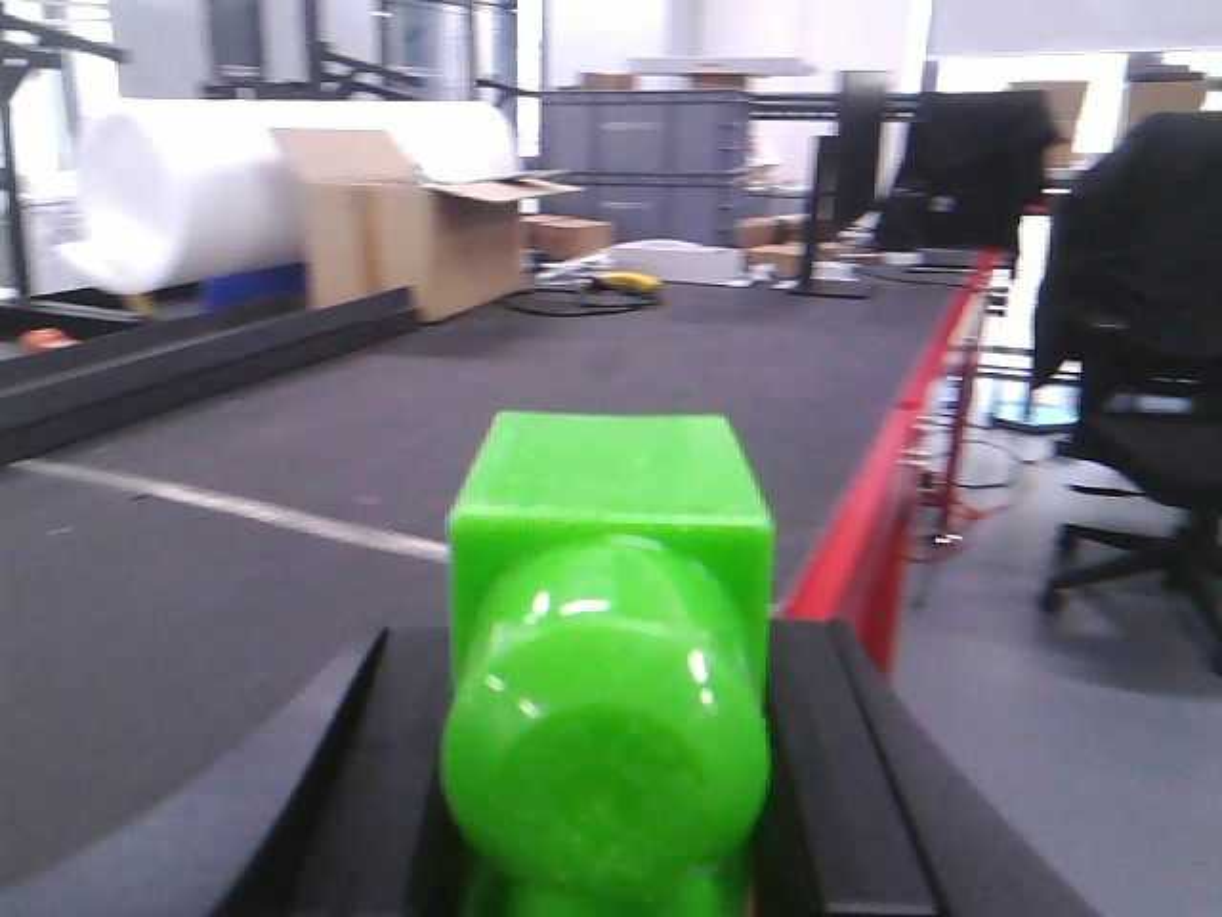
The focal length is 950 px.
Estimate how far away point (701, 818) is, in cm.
8.3
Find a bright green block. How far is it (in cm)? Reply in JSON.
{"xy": [604, 749], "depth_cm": 8.1}
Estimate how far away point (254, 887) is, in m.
0.073
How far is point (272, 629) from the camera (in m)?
0.721
